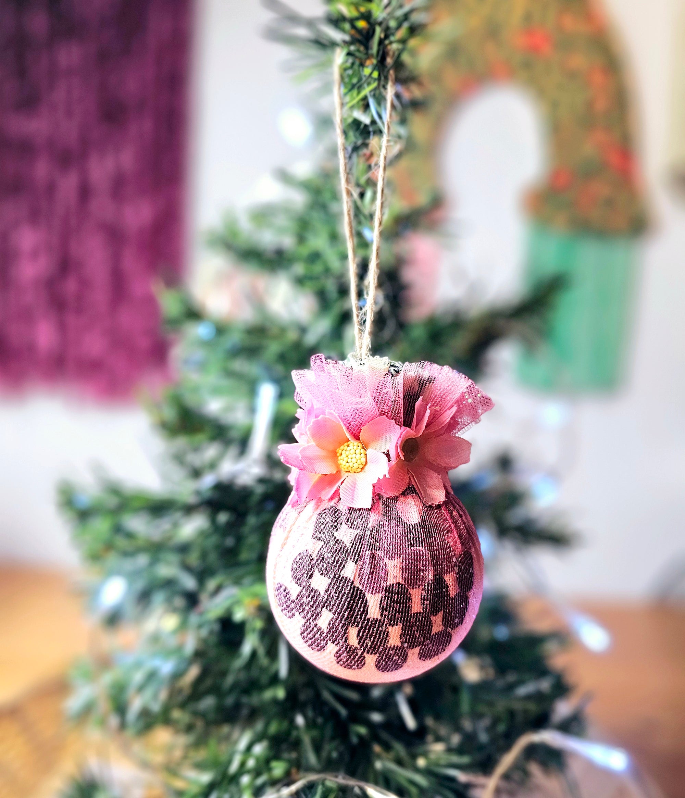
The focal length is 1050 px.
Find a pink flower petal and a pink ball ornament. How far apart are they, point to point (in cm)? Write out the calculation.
Pink flower petal: pixel (446, 451), depth ≈ 37.8 cm
Pink ball ornament: pixel (377, 520), depth ≈ 36.9 cm
Difference across the image ≈ 3.5 cm
Depth difference = 37.8 - 36.9 = 0.9 cm
Total distance = √(difference across the image² + depth difference²) = √(3.5² + 0.9²) = 3.6 cm
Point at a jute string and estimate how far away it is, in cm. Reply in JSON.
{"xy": [350, 218], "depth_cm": 38.9}
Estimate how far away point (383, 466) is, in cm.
36.5
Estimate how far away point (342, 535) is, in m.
0.37
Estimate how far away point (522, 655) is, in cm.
53.2
